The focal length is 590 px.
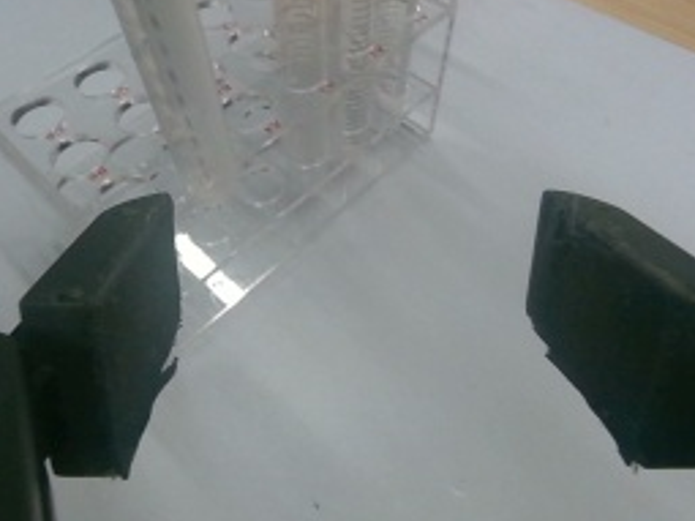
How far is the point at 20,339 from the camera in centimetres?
6.9

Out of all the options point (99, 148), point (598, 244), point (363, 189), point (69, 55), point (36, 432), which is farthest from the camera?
point (69, 55)

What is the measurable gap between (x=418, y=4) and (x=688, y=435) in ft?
0.57

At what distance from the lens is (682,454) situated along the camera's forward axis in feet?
0.26

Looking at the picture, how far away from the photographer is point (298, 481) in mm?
193

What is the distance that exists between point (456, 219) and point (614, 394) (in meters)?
0.17

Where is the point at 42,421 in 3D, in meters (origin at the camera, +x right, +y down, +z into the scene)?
(-0.034, 0.018, 0.065)

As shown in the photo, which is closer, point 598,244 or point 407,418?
point 598,244

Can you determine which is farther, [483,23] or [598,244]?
[483,23]

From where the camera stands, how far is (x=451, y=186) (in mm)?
258

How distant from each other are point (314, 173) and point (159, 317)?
0.14 m

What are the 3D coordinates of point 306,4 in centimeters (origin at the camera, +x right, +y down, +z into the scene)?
(-1.2, -7.4, 16.9)

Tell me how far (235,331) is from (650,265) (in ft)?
0.54

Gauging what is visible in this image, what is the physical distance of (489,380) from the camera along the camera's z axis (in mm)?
212

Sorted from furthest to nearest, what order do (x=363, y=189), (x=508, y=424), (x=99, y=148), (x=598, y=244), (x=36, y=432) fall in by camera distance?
(x=363, y=189), (x=508, y=424), (x=99, y=148), (x=598, y=244), (x=36, y=432)

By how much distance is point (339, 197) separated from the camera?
0.25 m

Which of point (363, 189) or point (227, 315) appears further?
point (363, 189)

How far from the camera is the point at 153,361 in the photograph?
86 mm

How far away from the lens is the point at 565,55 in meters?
0.30

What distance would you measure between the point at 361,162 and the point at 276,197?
5.9cm

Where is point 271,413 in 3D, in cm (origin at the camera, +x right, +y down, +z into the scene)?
(-2.6, 5.2, 20.4)

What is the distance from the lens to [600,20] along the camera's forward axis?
1.045 feet

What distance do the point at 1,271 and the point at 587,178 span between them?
0.816 ft
